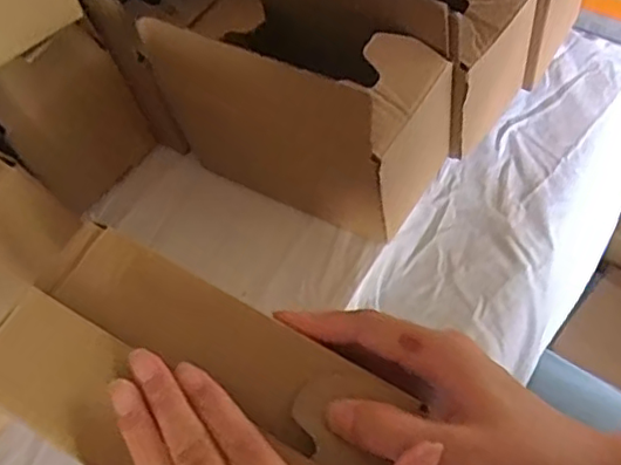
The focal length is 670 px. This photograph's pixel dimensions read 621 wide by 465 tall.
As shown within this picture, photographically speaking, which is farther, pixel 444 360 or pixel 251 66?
pixel 251 66

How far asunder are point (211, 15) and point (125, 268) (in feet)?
0.777

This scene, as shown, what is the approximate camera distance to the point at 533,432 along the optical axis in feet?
0.896

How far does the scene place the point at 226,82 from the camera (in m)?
0.434

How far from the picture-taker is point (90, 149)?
1.730ft

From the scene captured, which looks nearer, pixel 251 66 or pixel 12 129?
pixel 251 66

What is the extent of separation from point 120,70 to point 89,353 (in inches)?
10.64

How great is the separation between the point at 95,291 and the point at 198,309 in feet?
0.157

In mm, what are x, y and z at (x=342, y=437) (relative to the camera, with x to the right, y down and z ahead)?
(14, 86, 285)

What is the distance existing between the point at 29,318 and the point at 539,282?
0.353m

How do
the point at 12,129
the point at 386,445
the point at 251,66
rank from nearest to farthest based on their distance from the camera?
the point at 386,445, the point at 251,66, the point at 12,129

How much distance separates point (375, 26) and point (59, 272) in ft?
0.821

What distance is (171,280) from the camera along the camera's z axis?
314 mm

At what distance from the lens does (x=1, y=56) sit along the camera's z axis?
16.05 inches

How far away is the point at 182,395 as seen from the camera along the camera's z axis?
0.922 ft

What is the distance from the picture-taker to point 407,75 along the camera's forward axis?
41.8cm

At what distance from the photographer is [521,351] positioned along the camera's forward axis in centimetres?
47.6

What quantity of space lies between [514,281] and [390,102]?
0.174 metres

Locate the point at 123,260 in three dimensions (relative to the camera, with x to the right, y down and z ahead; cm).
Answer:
(-8.7, 1.3, 31.6)

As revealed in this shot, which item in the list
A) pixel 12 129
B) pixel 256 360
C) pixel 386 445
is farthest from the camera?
pixel 12 129

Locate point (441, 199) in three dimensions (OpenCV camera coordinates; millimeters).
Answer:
(102, -26, 520)

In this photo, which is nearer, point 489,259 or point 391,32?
point 391,32

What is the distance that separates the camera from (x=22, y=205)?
0.451m
